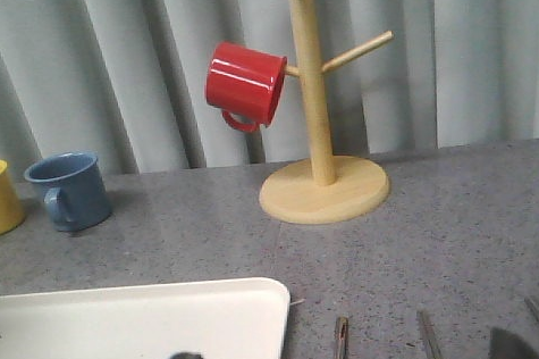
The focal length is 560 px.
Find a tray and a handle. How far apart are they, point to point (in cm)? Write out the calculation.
Tray: at (64, 353), depth: about 44.2 cm
Handle: at (56, 203), depth: about 58.9 cm
Offset across the image: about 14.9 cm
Depth offset = 58.9 - 44.2 = 14.7 cm
Distance = sqrt(offset across the image^2 + depth offset^2) = sqrt(14.9^2 + 14.7^2) = 20.9 cm
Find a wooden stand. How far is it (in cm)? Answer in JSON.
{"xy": [323, 189], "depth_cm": 62.3}
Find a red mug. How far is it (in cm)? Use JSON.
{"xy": [245, 77], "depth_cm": 54.5}
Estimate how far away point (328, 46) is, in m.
0.672
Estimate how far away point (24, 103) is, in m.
0.704
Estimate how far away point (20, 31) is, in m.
0.658
